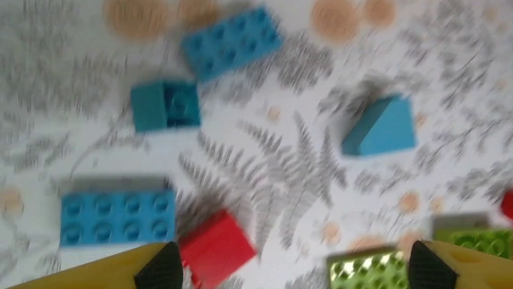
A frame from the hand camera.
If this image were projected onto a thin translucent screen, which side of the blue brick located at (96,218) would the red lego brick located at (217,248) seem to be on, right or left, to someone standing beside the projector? right
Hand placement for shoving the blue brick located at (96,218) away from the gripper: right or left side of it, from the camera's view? right
